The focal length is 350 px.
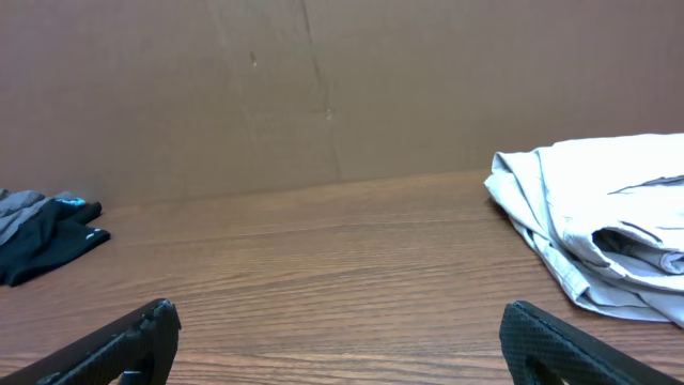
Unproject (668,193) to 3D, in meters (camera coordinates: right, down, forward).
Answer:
(0.333, 0.002, 0.347)

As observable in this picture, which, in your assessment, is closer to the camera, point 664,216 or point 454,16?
point 664,216

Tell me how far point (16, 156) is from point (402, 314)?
85.6cm

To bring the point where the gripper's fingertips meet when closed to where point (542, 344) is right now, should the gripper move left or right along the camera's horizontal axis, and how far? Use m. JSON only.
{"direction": "right", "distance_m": 0.046}

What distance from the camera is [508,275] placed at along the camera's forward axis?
358 mm

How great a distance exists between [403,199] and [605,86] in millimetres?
344

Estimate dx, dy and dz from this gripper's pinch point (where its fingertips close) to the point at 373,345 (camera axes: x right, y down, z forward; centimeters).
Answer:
(3.1, 10.4, 21.6)

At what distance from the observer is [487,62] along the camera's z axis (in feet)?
1.71

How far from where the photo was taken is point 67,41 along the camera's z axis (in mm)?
583

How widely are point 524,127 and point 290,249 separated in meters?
0.42

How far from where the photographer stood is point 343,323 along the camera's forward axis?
0.34 metres

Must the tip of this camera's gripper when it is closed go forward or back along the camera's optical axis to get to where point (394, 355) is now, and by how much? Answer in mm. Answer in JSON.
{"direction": "forward", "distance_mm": 203}

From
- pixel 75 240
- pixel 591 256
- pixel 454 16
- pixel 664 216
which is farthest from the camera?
pixel 75 240

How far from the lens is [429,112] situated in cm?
56.7

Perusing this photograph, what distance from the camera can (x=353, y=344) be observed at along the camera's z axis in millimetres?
316

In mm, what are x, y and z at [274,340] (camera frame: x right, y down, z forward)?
(-63, 146, 338)

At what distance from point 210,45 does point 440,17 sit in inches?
14.26

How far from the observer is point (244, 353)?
0.33 metres

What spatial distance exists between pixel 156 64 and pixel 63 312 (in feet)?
1.31

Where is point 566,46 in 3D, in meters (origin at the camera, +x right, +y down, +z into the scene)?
(0.330, -0.209, 0.497)

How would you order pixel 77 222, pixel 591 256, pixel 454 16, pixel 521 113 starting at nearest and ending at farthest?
pixel 591 256 → pixel 454 16 → pixel 521 113 → pixel 77 222

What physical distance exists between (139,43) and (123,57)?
43mm

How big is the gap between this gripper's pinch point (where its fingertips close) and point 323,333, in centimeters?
26.2

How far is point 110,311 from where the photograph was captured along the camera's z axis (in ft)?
1.39

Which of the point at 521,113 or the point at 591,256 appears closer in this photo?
the point at 591,256

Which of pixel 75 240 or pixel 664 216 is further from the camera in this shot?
pixel 75 240

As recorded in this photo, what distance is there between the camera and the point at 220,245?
525 mm
